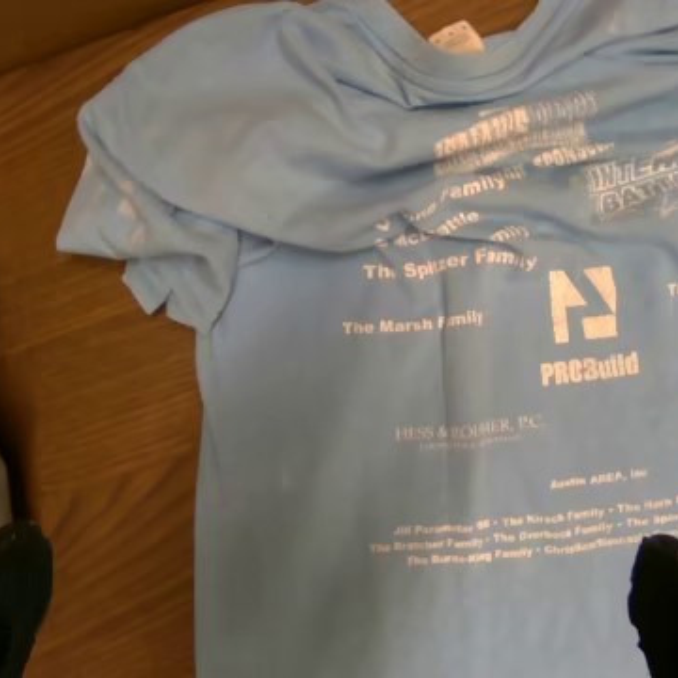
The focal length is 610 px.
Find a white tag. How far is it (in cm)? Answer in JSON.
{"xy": [458, 38], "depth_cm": 34.9}
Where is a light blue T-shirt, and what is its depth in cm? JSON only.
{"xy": [545, 262], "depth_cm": 35.1}
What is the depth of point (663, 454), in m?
0.342
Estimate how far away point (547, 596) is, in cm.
34.0
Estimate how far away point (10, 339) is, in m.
0.361
